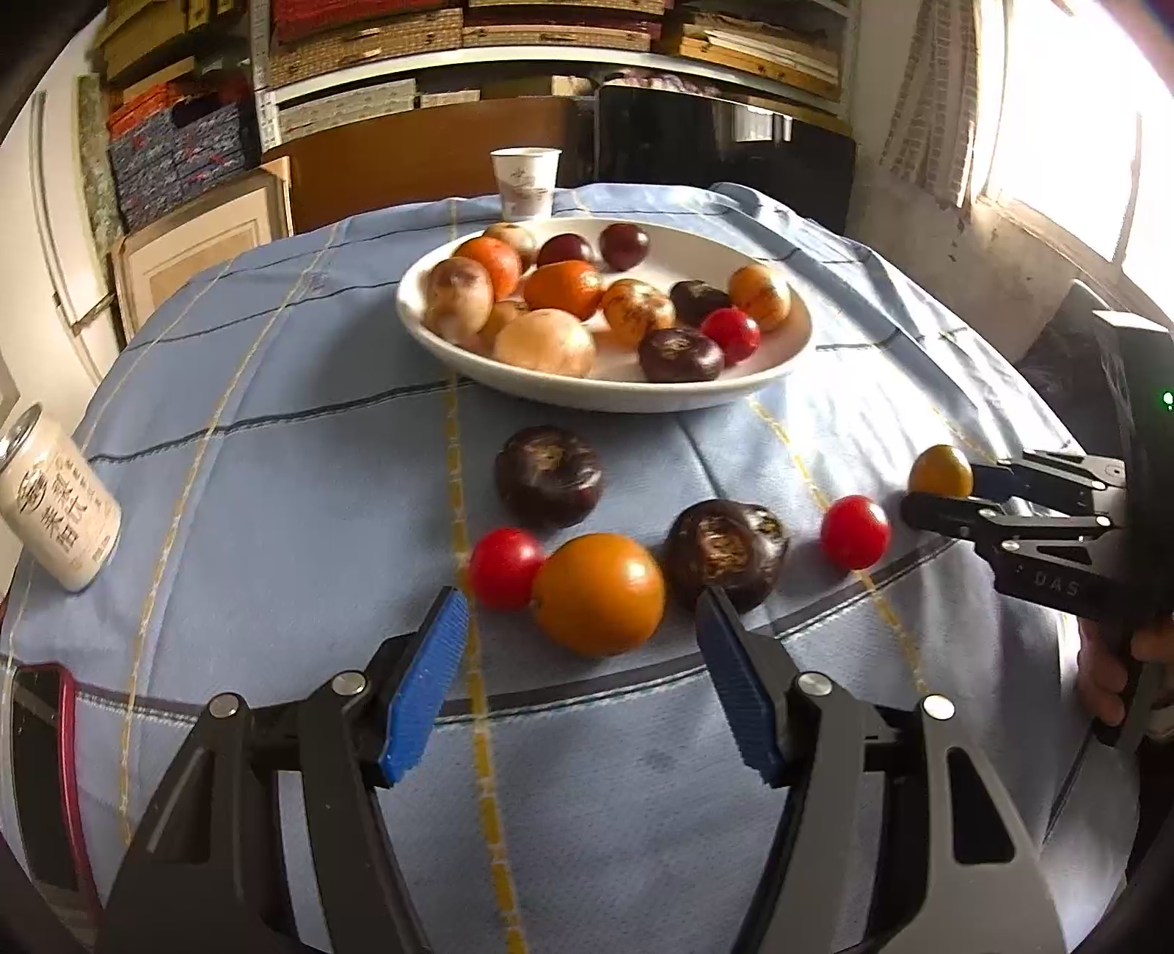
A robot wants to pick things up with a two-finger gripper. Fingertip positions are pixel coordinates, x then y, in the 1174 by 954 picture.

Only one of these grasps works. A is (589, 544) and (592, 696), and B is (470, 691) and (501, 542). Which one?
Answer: A

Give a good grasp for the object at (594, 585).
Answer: [[502, 599], [688, 627]]

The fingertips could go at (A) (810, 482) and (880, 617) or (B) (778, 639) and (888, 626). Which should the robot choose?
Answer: A

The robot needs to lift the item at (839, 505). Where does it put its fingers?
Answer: [[801, 505], [889, 586]]

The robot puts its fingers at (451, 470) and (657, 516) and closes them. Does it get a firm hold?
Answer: Yes

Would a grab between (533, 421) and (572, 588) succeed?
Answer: No

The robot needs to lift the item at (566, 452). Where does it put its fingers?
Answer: [[469, 492], [627, 488]]

